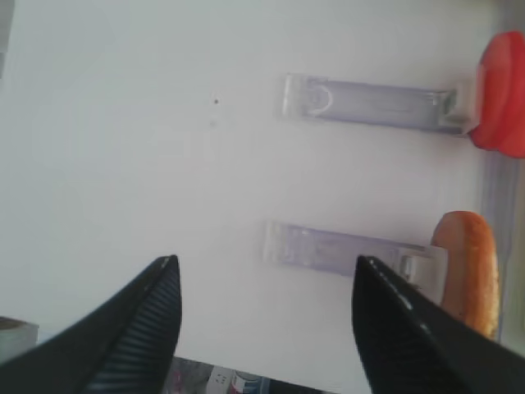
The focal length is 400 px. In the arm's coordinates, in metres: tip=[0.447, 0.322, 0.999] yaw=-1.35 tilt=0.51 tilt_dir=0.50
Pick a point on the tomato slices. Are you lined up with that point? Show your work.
Tomato slices: pixel (500, 91)
Going straight down, the gripper lands at: (302, 241)
Error right in the image ≈ 0.135 m
Error up in the image ≈ 0.100 m
Image right, in the arm's axes = (cos(yaw), sin(yaw)) = (cos(-1.35), sin(-1.35)) = (0.219, -0.976)
Image up, in the arm's axes = (-sin(yaw), cos(yaw)) = (0.976, 0.219)
Move = error right × image right + error up × image up = 0.135 × (0.219, -0.976) + 0.100 × (0.976, 0.219) = (0.127, -0.110) m
Goal = tip + move = (0.447, 0.322) + (0.127, -0.110) = (0.574, 0.212) m
Distance to move = √(0.127² + (-0.110)²) = 0.168 m
Lined up (within 0.02 m)? 0.168 ≥ 0.02, so no
